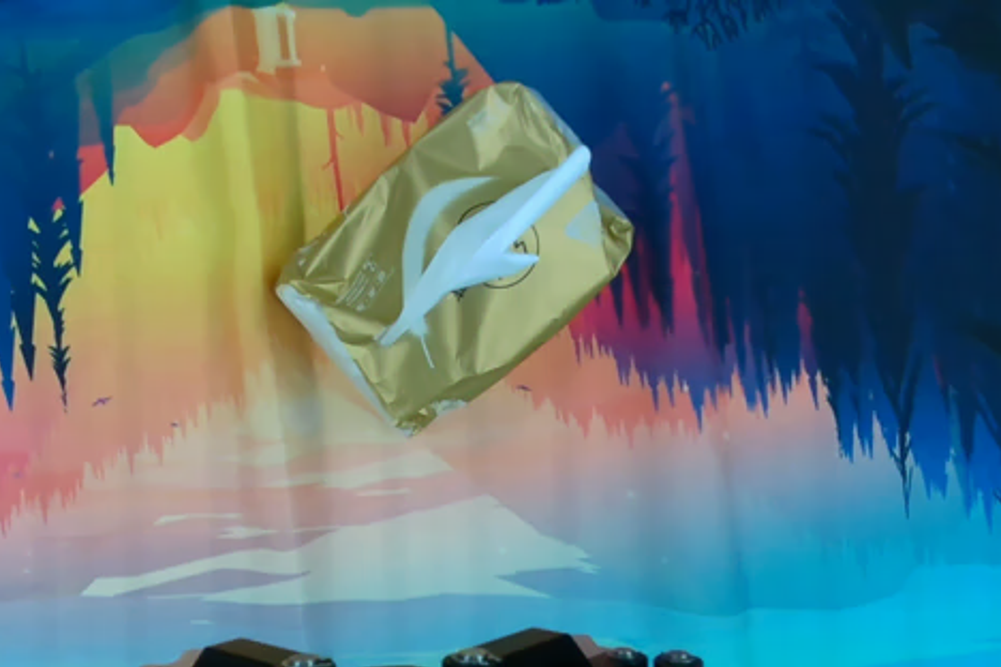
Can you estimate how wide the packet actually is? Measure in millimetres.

128

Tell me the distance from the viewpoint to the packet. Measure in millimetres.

353

